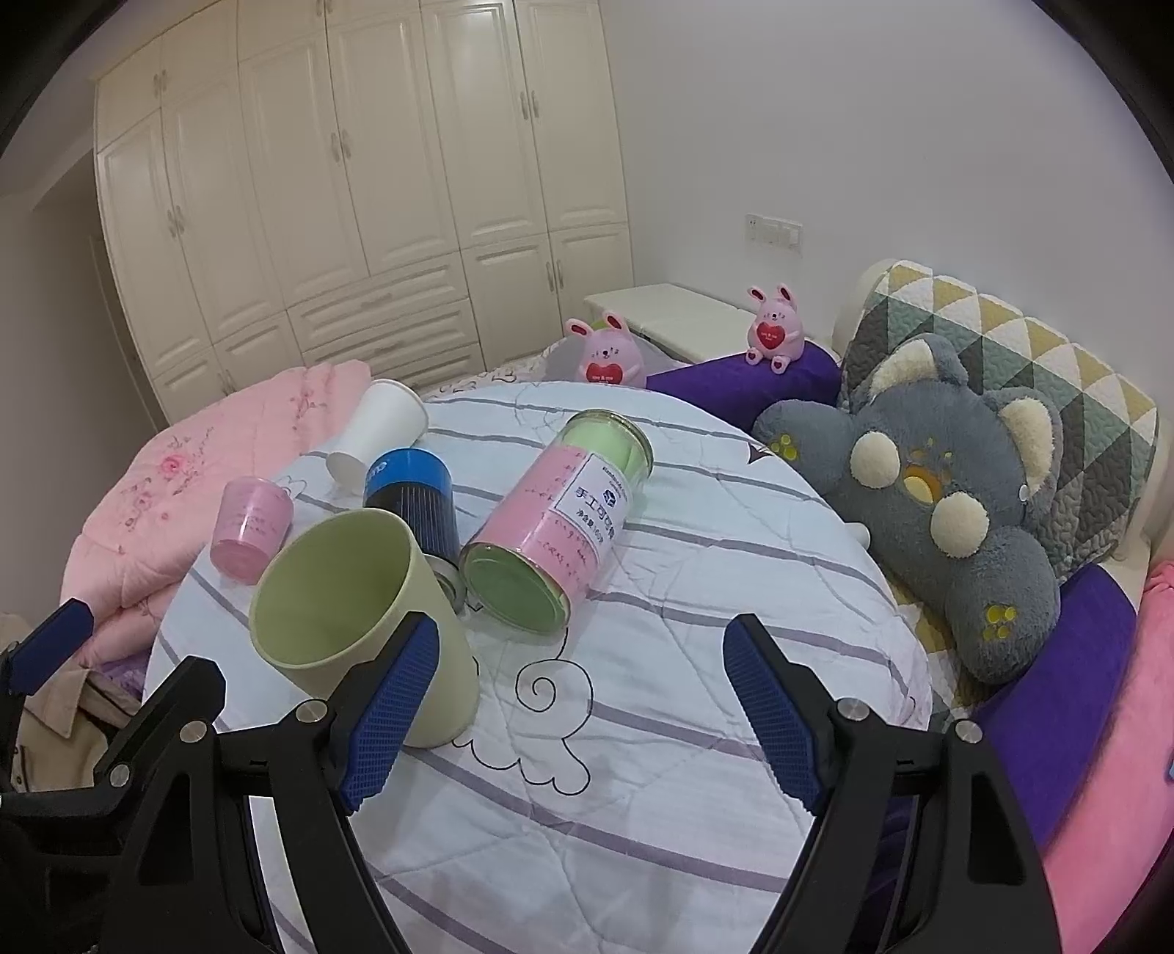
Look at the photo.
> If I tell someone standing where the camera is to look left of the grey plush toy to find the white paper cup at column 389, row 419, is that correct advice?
Yes
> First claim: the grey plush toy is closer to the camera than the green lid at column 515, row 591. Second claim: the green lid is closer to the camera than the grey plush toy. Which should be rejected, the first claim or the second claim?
The first claim
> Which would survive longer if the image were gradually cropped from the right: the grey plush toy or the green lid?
The green lid
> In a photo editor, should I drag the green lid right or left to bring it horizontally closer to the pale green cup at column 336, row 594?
Left
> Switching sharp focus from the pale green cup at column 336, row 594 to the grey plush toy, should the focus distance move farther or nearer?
Farther
